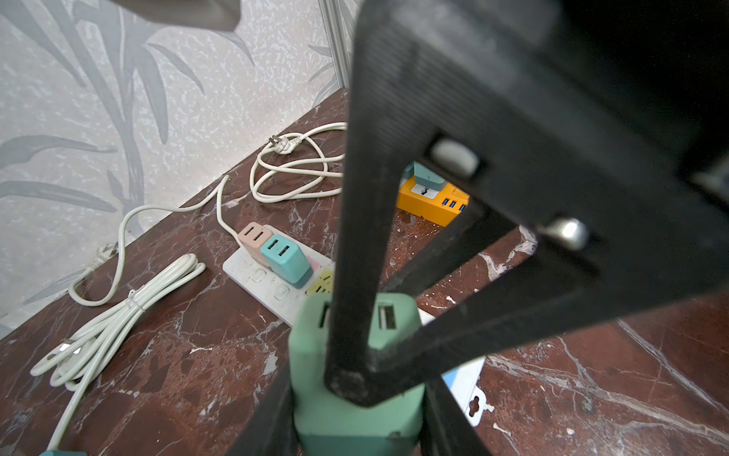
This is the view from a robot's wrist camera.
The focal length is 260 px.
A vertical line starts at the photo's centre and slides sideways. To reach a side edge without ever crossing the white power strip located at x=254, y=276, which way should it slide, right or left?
right

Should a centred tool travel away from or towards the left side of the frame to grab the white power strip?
towards

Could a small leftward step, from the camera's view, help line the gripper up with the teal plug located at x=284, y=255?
yes

